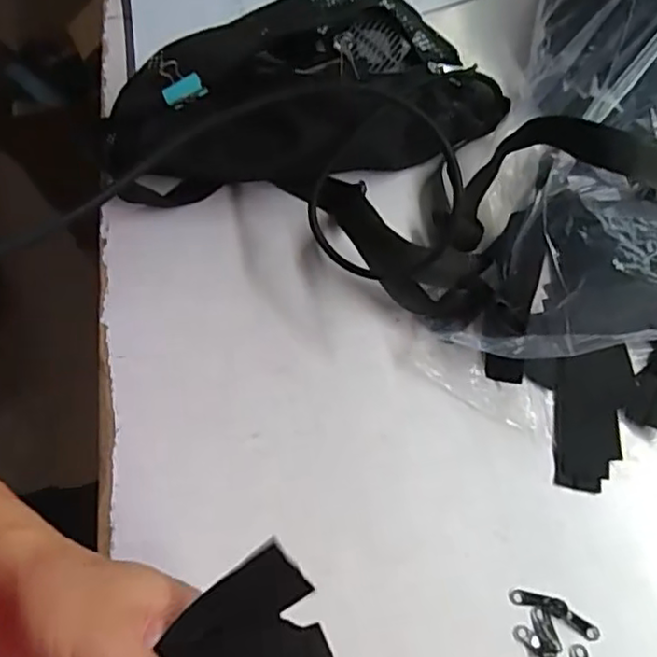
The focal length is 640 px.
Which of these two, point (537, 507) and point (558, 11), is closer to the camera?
point (537, 507)

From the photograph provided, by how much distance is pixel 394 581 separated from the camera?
0.36 m

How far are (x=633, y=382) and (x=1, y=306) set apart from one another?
3.508ft

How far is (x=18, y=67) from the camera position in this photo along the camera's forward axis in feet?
3.36

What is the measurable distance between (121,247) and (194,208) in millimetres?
58

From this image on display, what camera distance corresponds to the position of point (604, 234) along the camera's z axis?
35.5 cm

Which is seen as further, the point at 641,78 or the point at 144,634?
the point at 641,78

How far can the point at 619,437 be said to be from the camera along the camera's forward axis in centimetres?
39.2

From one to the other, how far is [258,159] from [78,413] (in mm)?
908

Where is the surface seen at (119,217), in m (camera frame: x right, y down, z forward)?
(-0.153, -0.083, 0.453)

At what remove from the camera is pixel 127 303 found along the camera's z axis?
0.43 meters

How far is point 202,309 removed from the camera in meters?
0.43

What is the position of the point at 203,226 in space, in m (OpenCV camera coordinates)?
(-0.090, -0.076, 0.448)

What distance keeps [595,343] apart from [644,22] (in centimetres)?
21.5

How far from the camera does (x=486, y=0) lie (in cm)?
55.0

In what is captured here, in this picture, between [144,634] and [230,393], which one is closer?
[144,634]

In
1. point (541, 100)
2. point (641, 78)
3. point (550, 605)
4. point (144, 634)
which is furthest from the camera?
point (541, 100)

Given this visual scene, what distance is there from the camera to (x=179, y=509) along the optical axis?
1.236 feet

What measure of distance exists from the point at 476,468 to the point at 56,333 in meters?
0.97

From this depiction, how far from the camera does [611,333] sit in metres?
0.34

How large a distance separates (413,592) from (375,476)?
62 mm

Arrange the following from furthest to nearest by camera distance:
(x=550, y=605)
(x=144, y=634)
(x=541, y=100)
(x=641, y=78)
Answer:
1. (x=541, y=100)
2. (x=641, y=78)
3. (x=550, y=605)
4. (x=144, y=634)

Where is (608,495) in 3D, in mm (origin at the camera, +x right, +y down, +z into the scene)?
(159, 92, 383)
